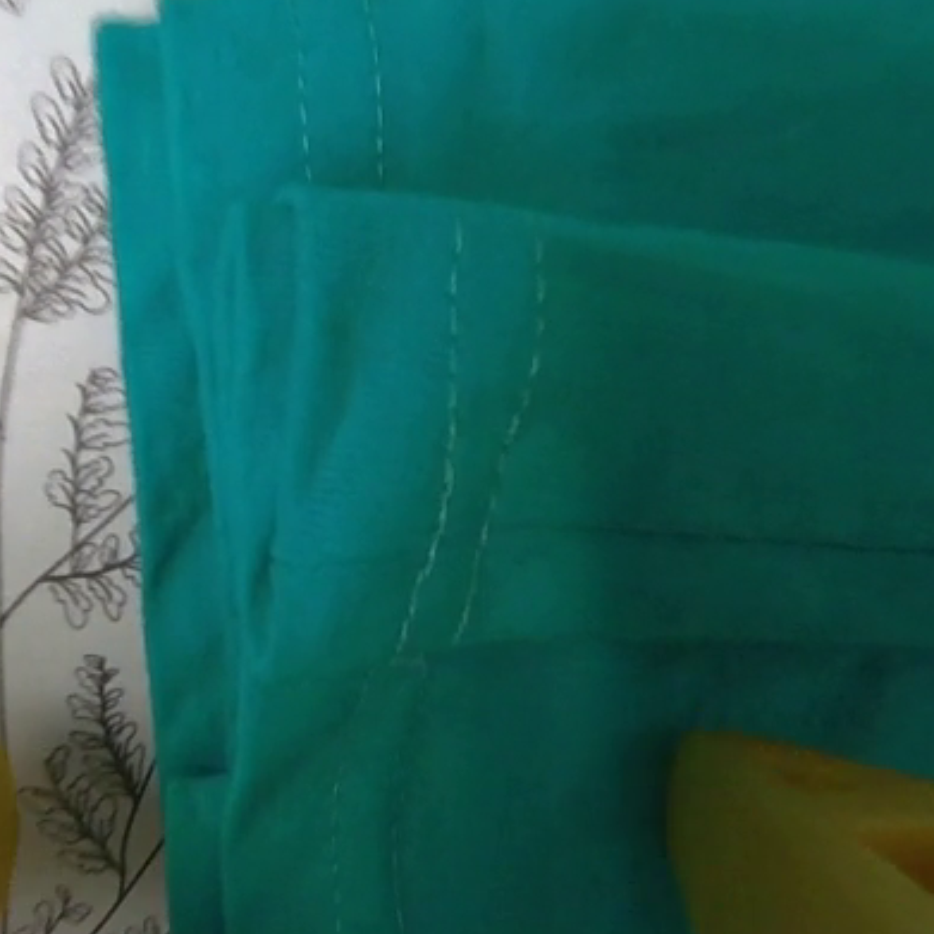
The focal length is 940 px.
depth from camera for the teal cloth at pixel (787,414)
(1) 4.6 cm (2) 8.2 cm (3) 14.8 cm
(2) 8.2 cm
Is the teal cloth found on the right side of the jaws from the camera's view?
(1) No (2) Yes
(2) Yes
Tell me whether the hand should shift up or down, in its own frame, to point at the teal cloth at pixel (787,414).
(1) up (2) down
(1) up
